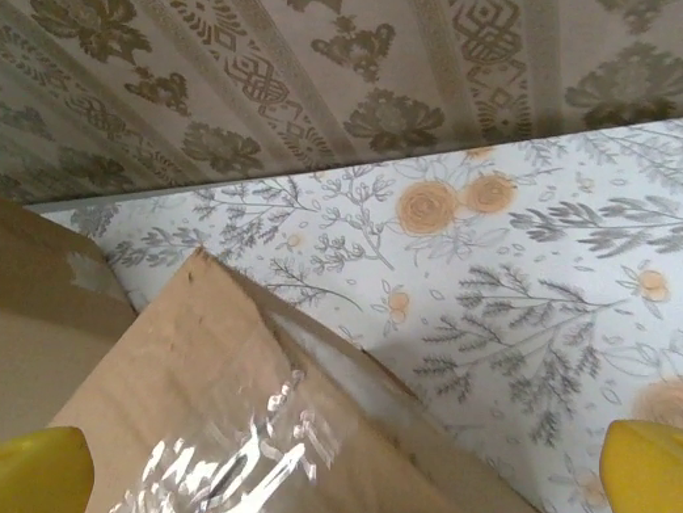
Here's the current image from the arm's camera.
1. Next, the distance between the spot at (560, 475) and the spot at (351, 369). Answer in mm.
Taking depth into account, the spot at (560, 475) and the spot at (351, 369) are 150 millimetres apart.
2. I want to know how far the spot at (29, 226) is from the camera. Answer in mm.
The distance between the lens and the spot at (29, 226) is 363 millimetres.
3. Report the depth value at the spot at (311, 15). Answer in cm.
The spot at (311, 15) sits 27 centimetres from the camera.
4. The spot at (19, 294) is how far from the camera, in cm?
The camera sees the spot at (19, 294) at a depth of 29 centimetres.
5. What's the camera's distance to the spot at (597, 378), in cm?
In this image, the depth of the spot at (597, 378) is roughly 26 centimetres.
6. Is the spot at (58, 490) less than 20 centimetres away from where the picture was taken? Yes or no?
yes
